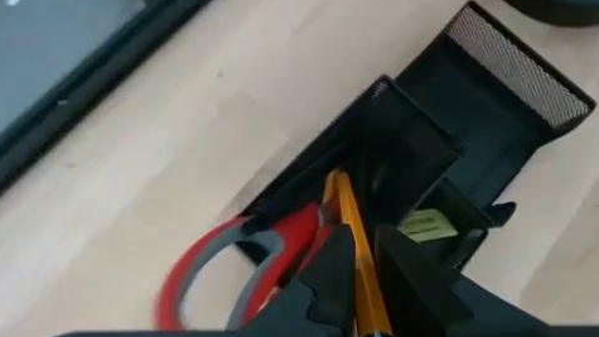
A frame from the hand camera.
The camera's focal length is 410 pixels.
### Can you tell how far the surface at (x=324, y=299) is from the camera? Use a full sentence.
The camera sees the surface at (x=324, y=299) at a depth of 66 mm.

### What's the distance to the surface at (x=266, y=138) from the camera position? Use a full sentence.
The surface at (x=266, y=138) sits 286 mm from the camera.

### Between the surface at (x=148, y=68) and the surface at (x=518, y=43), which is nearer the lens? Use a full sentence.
Of the surface at (x=518, y=43) and the surface at (x=148, y=68), the shallower in depth is the surface at (x=518, y=43).

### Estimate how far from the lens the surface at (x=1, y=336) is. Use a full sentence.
Along the camera's viewing axis, the surface at (x=1, y=336) is 259 mm out.

